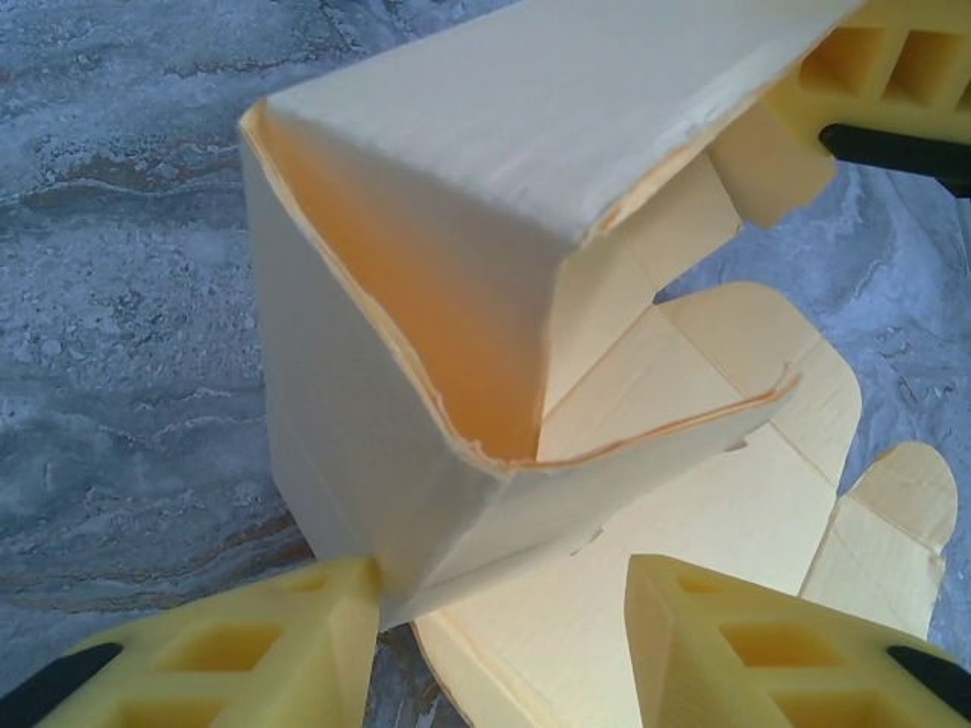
the paper box @ [477, 200] depth from viewpoint (inches)	2
